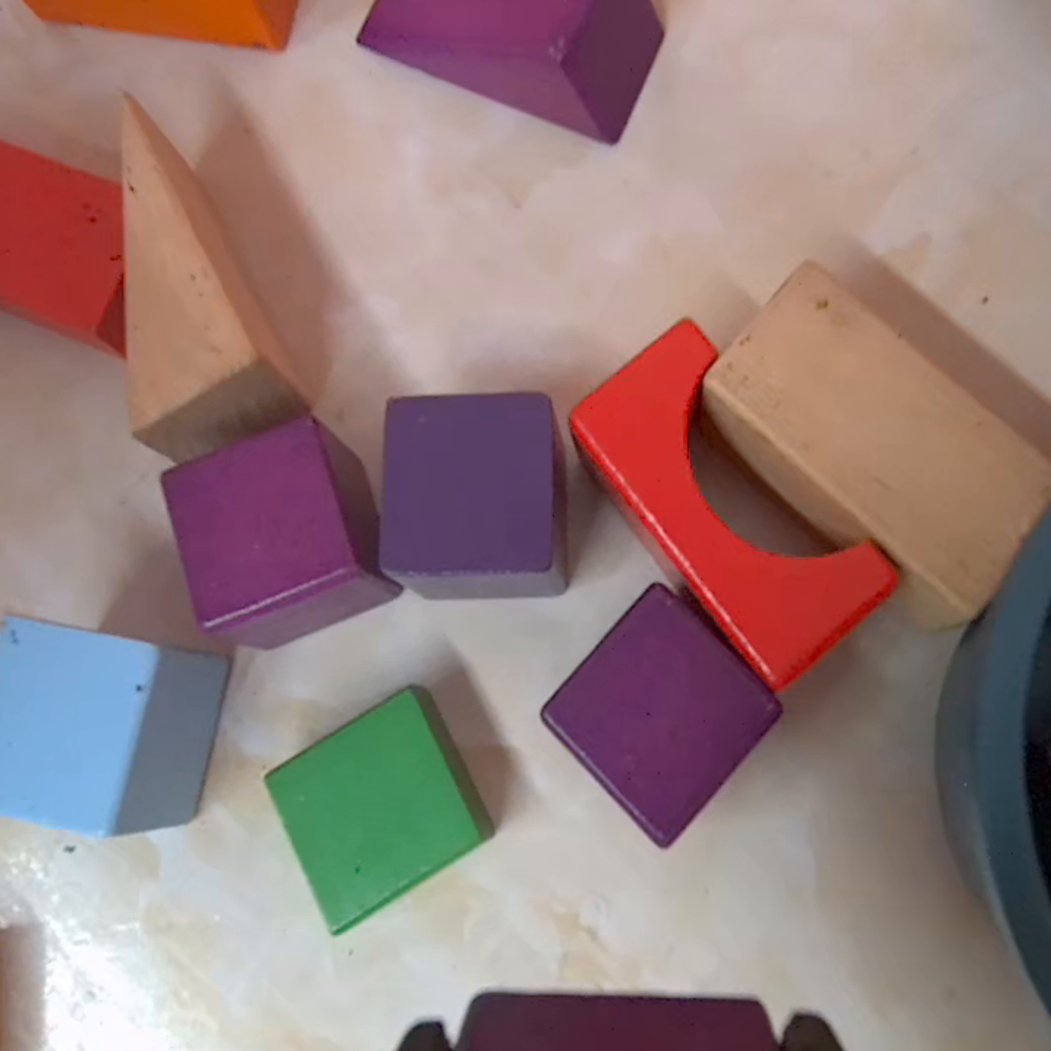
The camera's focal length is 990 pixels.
Prompt: The green block — how wide is it in reality?
Response: Somewhere near 3 centimetres.

